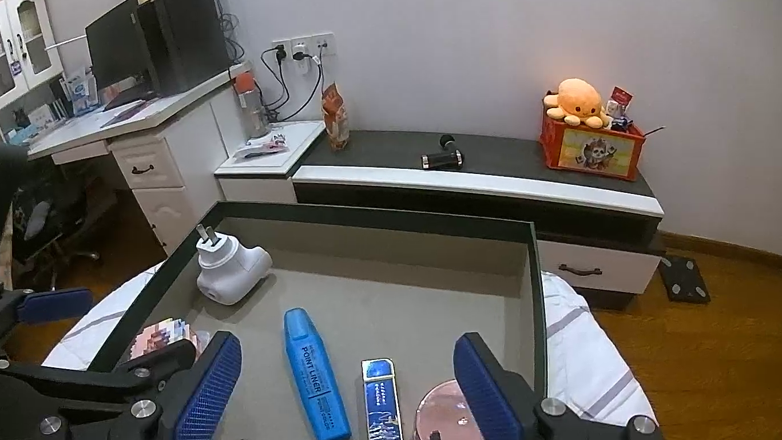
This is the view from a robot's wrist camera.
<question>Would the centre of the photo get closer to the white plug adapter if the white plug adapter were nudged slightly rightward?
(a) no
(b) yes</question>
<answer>b</answer>
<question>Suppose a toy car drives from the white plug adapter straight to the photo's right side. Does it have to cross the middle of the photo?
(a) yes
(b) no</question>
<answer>a</answer>
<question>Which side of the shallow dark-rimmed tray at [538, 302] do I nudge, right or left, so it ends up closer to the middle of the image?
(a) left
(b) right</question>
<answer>b</answer>
